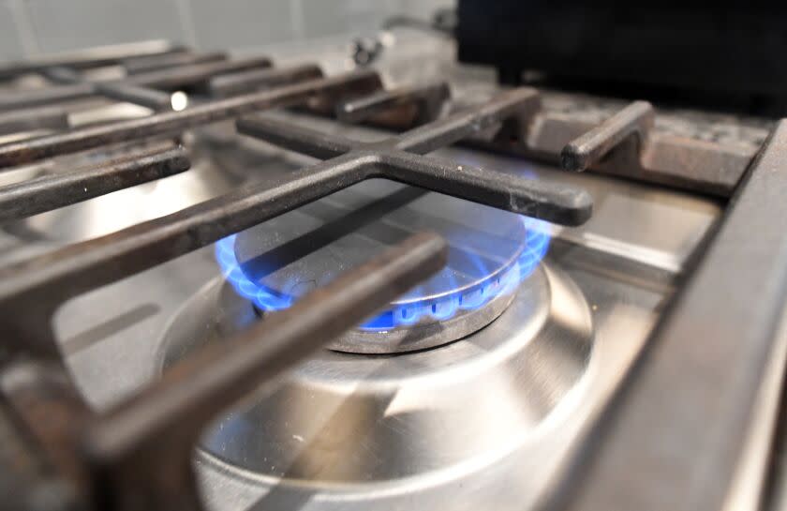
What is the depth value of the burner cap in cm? Maybe 23.4 cm.
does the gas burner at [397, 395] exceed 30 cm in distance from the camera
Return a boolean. False
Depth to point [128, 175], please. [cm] Close to 21.8 cm.
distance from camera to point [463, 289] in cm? Depth: 20.5 cm.
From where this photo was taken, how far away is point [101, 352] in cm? I'd say 21.9 cm.
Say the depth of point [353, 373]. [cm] About 20.0 cm.
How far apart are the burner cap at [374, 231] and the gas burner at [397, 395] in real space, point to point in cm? The distance is about 5.7 cm.
